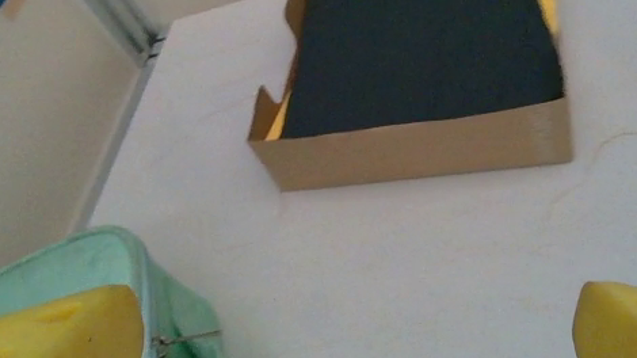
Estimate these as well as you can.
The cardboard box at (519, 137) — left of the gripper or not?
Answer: no
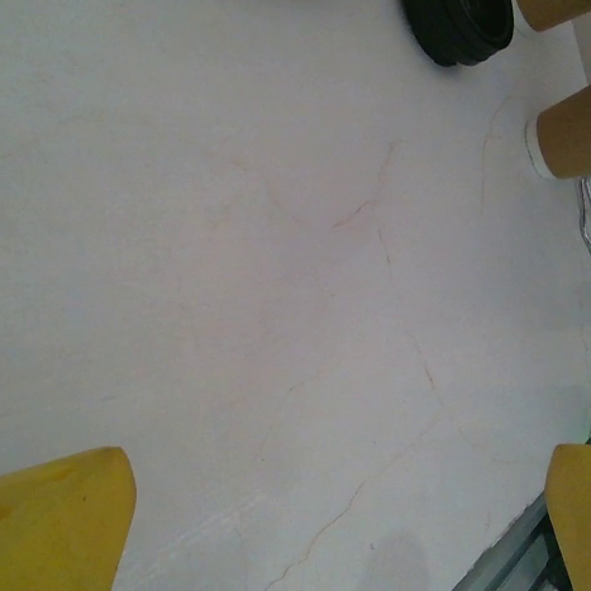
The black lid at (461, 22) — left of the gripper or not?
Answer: no
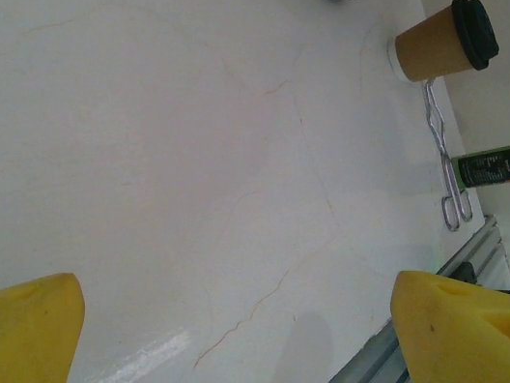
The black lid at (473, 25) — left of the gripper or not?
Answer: no
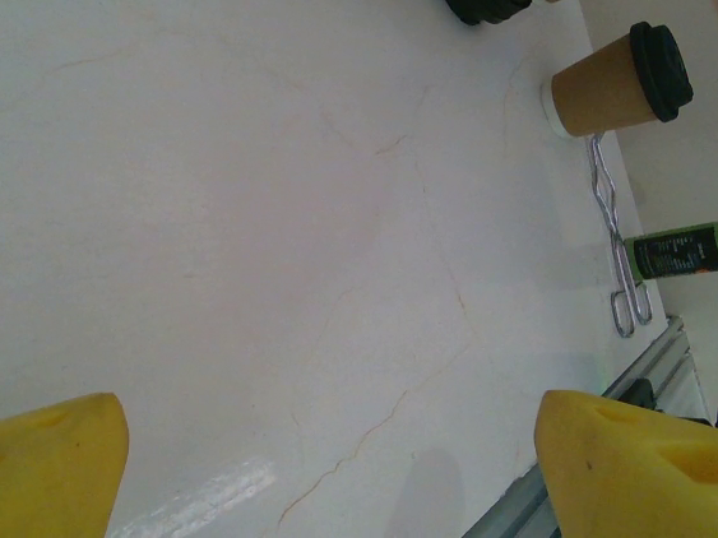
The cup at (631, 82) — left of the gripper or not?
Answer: no
